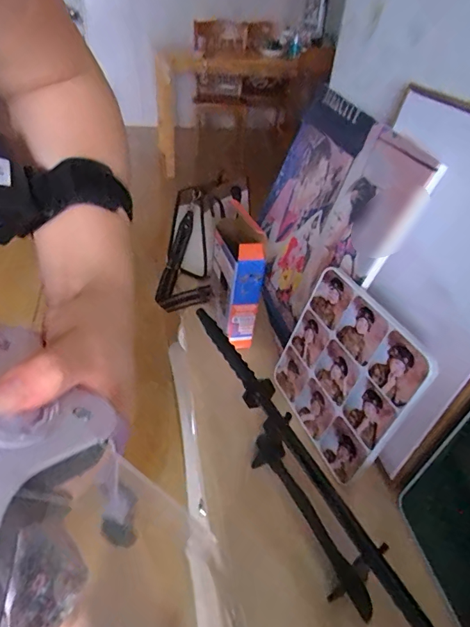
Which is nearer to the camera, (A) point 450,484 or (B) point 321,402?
(A) point 450,484

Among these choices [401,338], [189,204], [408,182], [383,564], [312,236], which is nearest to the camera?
[383,564]

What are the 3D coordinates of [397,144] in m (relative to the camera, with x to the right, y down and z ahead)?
(0.259, -0.270, 0.684)

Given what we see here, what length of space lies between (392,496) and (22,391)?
0.621m

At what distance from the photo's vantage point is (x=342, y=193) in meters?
0.799

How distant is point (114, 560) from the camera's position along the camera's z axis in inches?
33.33

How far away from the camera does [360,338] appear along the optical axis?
0.637 metres

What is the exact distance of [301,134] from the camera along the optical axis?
3.641 ft

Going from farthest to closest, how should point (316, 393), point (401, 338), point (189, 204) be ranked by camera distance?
point (189, 204)
point (316, 393)
point (401, 338)

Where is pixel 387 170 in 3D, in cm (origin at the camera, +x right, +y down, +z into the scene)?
(24.7, -23.2, 69.4)

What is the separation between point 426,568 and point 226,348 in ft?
1.336

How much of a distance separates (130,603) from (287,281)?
70.9 centimetres

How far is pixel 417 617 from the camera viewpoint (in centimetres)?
41.7

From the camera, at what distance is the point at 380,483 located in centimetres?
65.6

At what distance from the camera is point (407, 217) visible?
66.2 centimetres

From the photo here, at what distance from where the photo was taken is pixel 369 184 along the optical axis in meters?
0.731

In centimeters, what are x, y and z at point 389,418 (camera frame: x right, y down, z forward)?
(20.9, 14.2, 57.9)

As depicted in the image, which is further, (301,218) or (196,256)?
(196,256)

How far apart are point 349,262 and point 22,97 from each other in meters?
0.561

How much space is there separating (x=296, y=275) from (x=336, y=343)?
267mm

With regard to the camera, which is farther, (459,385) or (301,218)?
(301,218)

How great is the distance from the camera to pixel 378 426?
1.950 feet

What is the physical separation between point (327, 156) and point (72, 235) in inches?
30.70
